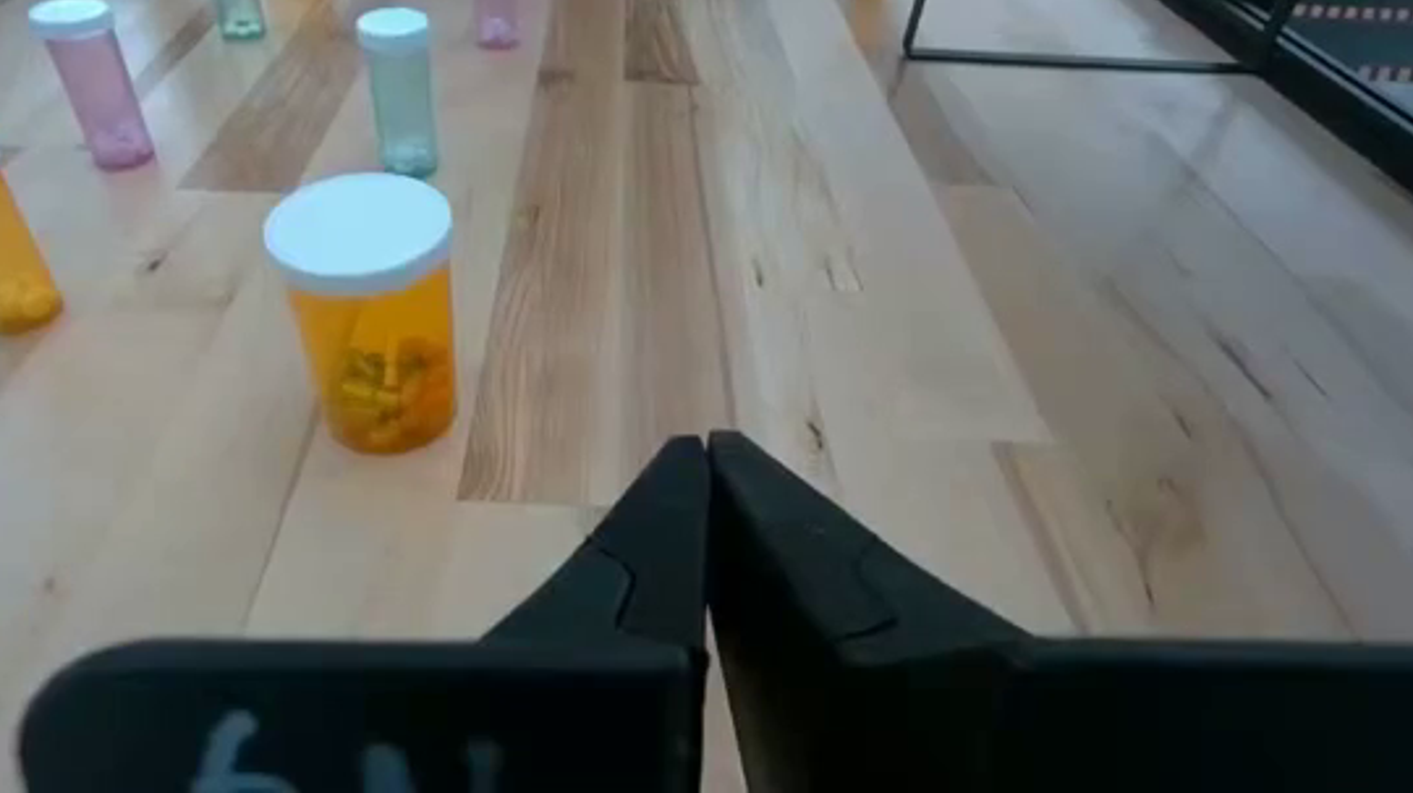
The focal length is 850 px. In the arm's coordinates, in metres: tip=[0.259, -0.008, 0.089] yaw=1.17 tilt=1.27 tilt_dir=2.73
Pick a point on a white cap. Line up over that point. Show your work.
White cap: pixel (362, 229)
Going straight down, the gripper lands: below the picture
Error right in the picture: about -0.074 m
Error up in the picture: about 0.101 m
Picture right, in the arm's axes = (cos(yaw), sin(yaw)) = (cos(1.17), sin(1.17)) = (0.390, 0.921)
Picture up, in the arm's axes = (-sin(yaw), cos(yaw)) = (-0.921, 0.390)
Move = error right * picture right + error up * picture up = -0.074 * (0.390, 0.921) + 0.101 * (-0.921, 0.390) = (-0.122, -0.029) m
Target = tip + move = (0.259, -0.008) + (-0.122, -0.029) = (0.137, -0.037) m
Distance to move = sqrt((-0.122)^2 + (-0.029)^2) = 0.125 m
Lined up already (within 0.02 m)? 0.125 >= 0.02, so no
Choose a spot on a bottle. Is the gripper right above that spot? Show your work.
Bottle: pixel (391, 24)
Going straight down, the gripper lands: below the picture
Error right in the picture: about -0.098 m
Error up in the picture: about 0.237 m
Picture right, in the arm's axes = (cos(yaw), sin(yaw)) = (cos(1.17), sin(1.17)) = (0.390, 0.921)
Picture up, in the arm's axes = (-sin(yaw), cos(yaw)) = (-0.921, 0.390)
Move = error right * picture right + error up * picture up = -0.098 * (0.390, 0.921) + 0.237 * (-0.921, 0.390) = (-0.256, 0.002) m
Target = tip + move = (0.259, -0.008) + (-0.256, 0.002) = (0.003, -0.006) m
Distance to move = sqrt((-0.256)^2 + 0.002^2) = 0.256 m
Lined up (within 0.02 m)? 0.256 >= 0.02, so no
